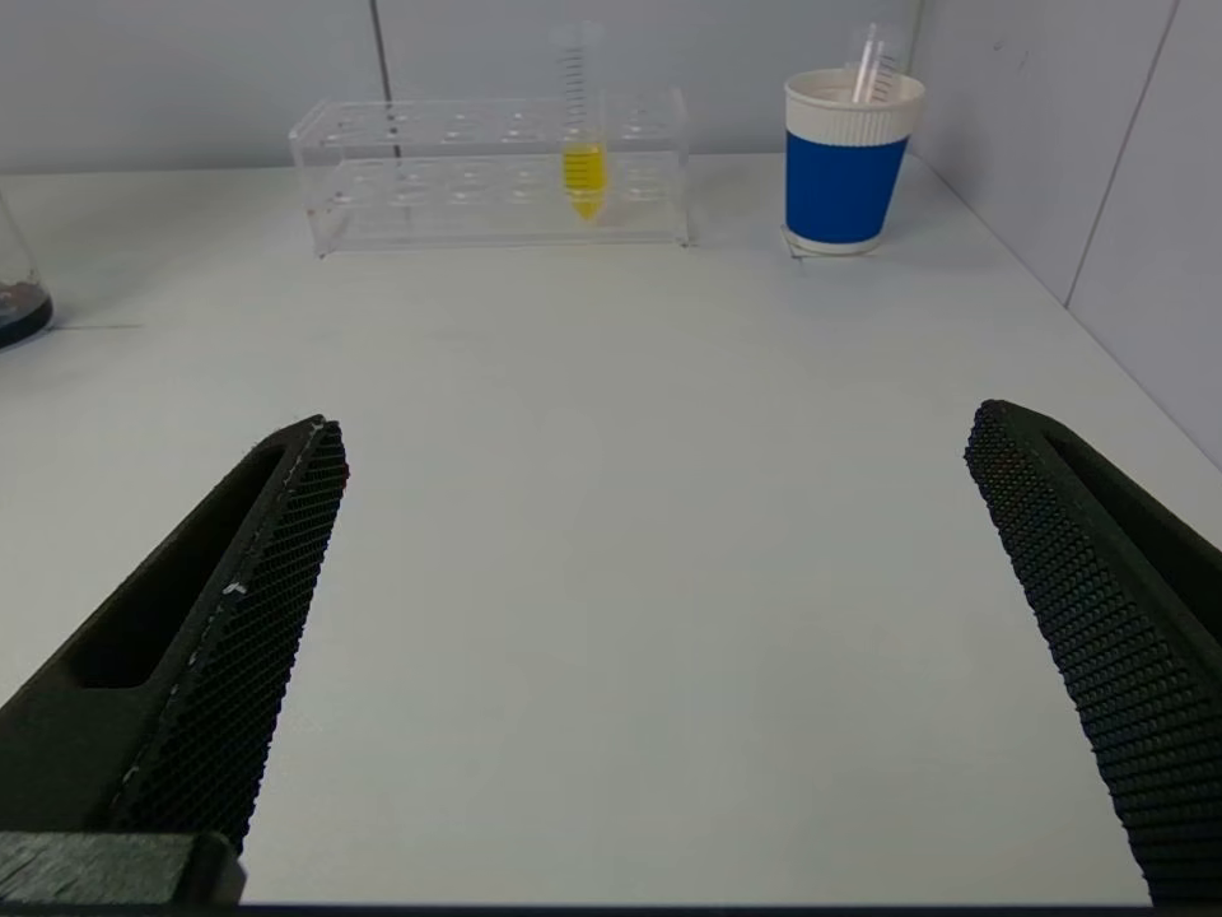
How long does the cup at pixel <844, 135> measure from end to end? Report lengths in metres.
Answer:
0.104 m
